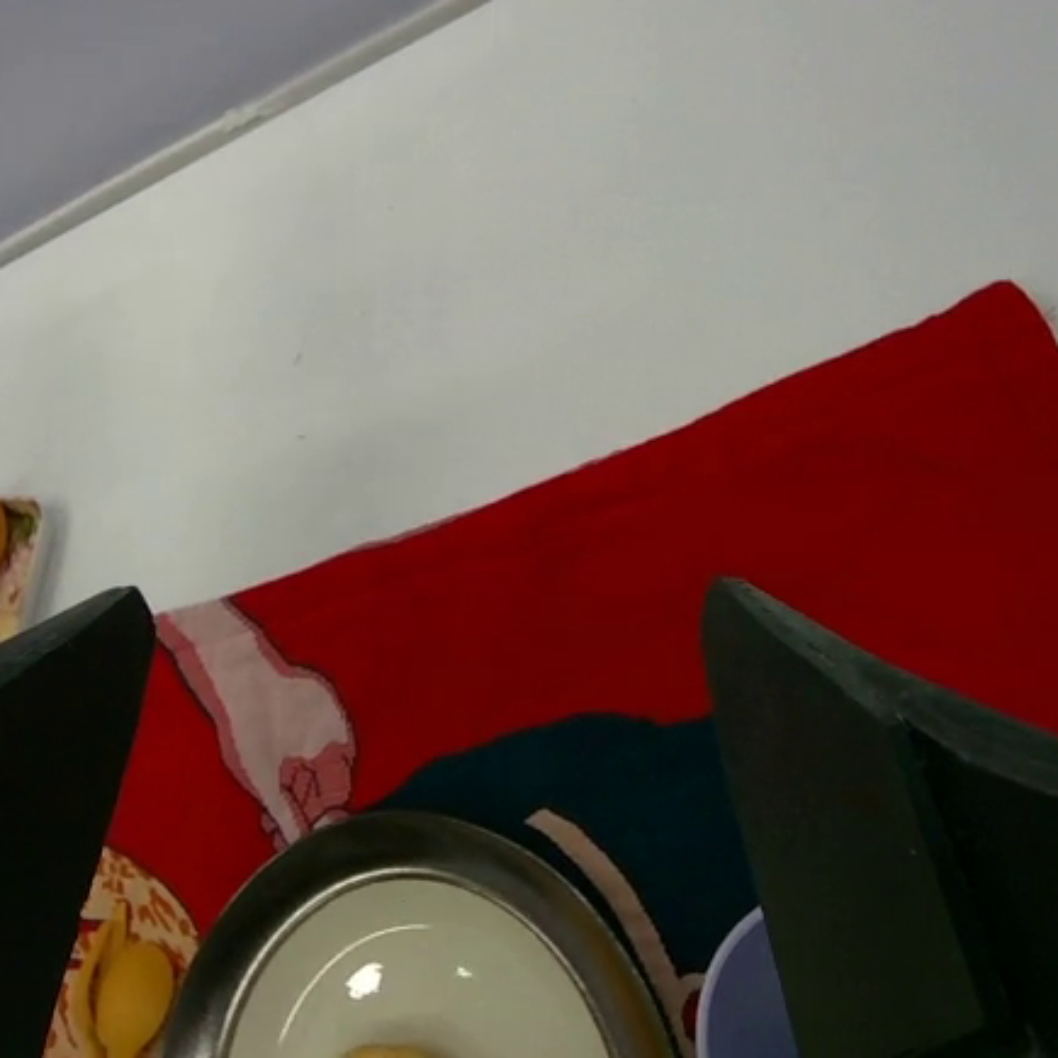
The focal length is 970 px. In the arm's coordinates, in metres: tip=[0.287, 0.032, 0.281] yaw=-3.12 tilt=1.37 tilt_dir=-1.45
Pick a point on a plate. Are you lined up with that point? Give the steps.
Plate: at (400, 930)
Where the gripper would land if lowered straight down: (765, 804)
Offset right in the picture ≈ -0.147 m
Offset up in the picture ≈ -0.038 m
Picture right, in the arm's axes = (cos(yaw), sin(yaw)) = (cos(-3.12), sin(-3.12)) = (-1.000, -0.022)
Picture up, in the arm's axes = (-sin(yaw), cos(yaw)) = (0.022, -1.000)
Move = offset right × picture right + offset up × picture up = -0.147 × (-1.000, -0.022) + (-0.038) × (0.022, -1.000) = (0.146, 0.041) m
Goal = tip + move = (0.287, 0.032) + (0.146, 0.041) = (0.433, 0.073) m
Length of the move = √(0.146² + 0.041²) = 0.152 m
Lined up (within 0.02 m)? 0.152 ≥ 0.02, so no
